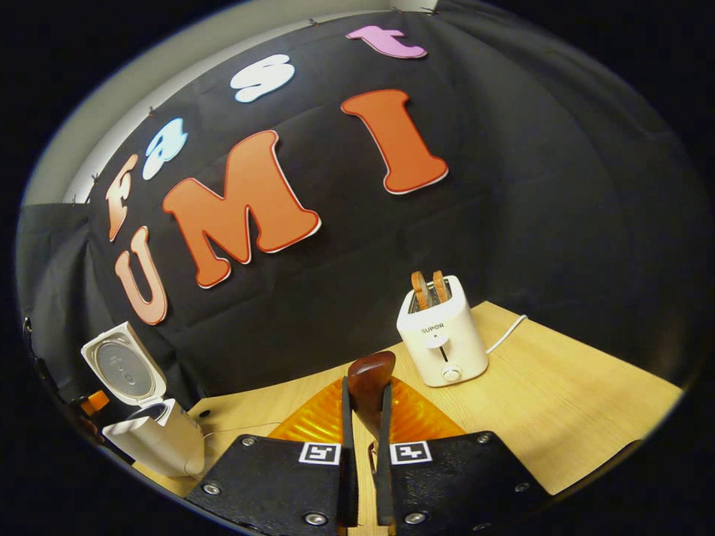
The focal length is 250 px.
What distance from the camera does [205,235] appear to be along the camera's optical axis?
510 mm

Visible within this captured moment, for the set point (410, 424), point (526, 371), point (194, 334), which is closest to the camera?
point (410, 424)

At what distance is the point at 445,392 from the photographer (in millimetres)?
392

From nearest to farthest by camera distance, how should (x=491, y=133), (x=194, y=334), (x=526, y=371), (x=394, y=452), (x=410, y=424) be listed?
(x=394, y=452) → (x=410, y=424) → (x=526, y=371) → (x=491, y=133) → (x=194, y=334)

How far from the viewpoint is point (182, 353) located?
0.609 metres

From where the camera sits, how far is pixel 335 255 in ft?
1.741

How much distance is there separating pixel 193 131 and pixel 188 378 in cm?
96.0

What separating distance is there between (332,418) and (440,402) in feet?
1.288

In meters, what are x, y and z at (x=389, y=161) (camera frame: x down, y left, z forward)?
(-0.263, -0.070, 0.471)

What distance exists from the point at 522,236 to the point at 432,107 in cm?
42.4

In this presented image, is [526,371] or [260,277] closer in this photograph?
[526,371]

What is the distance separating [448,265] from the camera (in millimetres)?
549

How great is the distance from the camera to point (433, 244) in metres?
0.533

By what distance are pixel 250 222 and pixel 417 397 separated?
1.728 ft

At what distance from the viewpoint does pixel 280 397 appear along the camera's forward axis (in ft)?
1.879

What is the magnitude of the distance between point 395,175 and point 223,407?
0.938 metres

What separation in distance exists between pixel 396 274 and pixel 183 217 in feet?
1.888

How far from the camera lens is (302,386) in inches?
23.77

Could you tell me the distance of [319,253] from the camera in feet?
1.733

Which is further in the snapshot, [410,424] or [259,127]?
[259,127]

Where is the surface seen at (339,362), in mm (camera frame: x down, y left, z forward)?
(302, 52, 619)

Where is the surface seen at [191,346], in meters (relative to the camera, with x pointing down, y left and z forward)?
(0.285, 0.541, 0.598)

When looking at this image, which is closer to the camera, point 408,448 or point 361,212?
point 408,448
